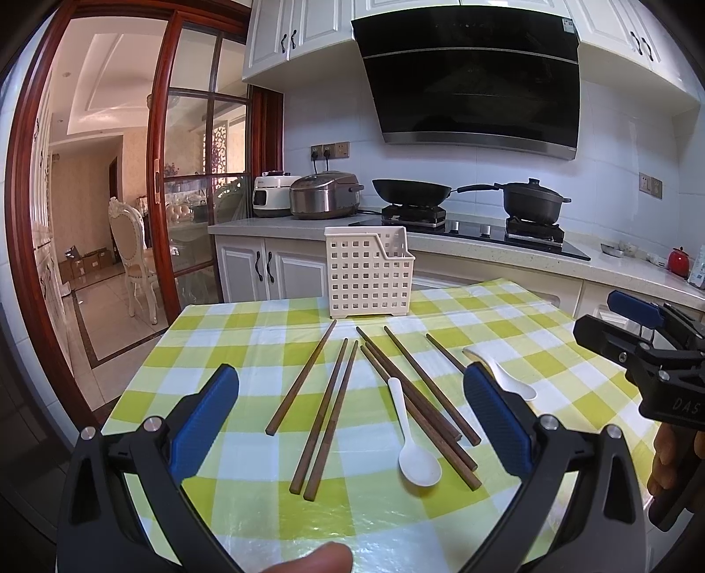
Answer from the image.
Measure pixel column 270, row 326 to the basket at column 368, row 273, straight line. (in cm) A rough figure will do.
They're about 19cm apart.

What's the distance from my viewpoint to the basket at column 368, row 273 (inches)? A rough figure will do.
Roughly 17in from the viewpoint.

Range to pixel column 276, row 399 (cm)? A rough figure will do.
28cm from the camera.

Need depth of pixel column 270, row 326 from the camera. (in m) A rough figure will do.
Close to 0.44m.

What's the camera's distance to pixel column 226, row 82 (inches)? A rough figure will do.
It's 45in away.

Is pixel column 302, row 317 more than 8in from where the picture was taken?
Yes.

